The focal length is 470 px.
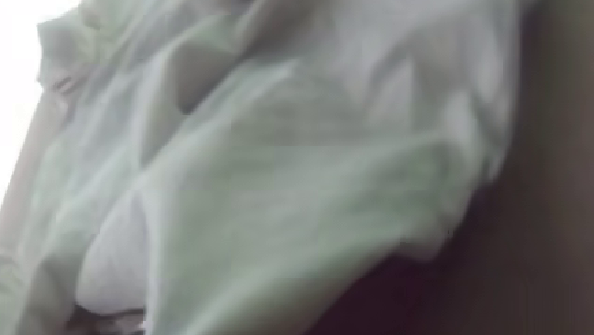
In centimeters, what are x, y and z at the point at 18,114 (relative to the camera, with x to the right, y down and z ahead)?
(-33.0, -7.2, 49.6)

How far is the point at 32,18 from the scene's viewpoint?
614 millimetres

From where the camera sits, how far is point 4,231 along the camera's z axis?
0.388 m

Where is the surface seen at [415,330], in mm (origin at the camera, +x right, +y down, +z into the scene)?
(50, 61, 176)

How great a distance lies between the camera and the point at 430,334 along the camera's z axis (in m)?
0.172

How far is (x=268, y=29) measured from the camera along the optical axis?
26.2cm

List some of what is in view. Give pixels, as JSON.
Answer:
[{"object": "shirt", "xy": [295, 181]}]

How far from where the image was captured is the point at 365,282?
0.197 metres

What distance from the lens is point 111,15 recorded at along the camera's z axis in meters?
0.391

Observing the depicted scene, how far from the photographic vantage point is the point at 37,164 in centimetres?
40.5

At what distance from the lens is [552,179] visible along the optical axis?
0.174m
